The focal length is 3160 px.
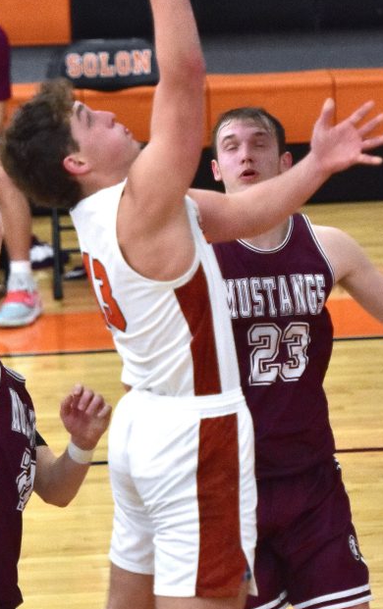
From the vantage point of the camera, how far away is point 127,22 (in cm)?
1992

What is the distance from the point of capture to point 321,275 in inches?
279

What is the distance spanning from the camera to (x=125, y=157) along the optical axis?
20.0 feet

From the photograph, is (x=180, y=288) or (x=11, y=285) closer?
(x=180, y=288)

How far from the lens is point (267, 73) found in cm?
1982

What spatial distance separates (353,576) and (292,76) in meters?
12.2

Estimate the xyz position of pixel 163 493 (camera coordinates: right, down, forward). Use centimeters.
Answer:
(-5, 36, 594)

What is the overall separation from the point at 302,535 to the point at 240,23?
13.7 metres

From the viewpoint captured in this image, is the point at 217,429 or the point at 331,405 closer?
the point at 217,429

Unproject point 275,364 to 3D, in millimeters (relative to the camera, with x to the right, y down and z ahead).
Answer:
(187, 134, 7048)

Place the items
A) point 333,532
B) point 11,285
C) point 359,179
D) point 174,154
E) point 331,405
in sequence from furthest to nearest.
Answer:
point 359,179
point 11,285
point 331,405
point 333,532
point 174,154

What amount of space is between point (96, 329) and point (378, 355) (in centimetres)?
166

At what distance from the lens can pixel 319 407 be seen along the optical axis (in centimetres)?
708

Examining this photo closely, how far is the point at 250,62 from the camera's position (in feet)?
66.3

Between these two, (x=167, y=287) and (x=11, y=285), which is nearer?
(x=167, y=287)

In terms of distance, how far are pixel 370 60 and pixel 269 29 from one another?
71 centimetres

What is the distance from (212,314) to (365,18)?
14.7 m

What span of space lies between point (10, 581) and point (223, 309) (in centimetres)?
82

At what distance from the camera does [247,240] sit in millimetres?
7198

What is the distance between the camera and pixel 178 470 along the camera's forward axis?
588 cm

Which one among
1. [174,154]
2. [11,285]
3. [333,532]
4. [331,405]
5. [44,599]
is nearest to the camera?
[174,154]

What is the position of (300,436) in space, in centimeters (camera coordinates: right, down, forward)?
(24, 29, 702)

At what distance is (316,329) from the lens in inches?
279
